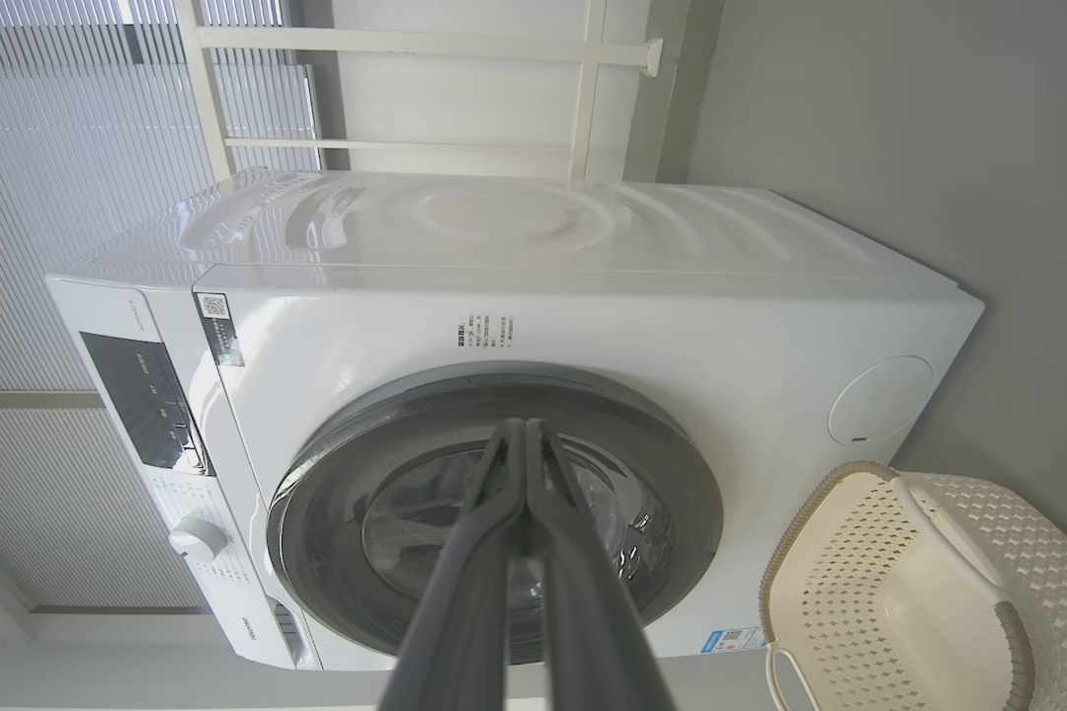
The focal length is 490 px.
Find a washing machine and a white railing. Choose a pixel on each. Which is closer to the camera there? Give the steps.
Washing machine: at (339, 314), depth ≈ 39.1 cm
White railing: at (589, 52), depth ≈ 107.3 cm
Comparison: 39.1 < 107.3
Answer: washing machine
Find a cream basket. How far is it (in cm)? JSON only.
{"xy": [941, 608], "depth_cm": 49.2}
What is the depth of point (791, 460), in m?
0.51
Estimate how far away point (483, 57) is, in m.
1.10
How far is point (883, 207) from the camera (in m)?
0.56
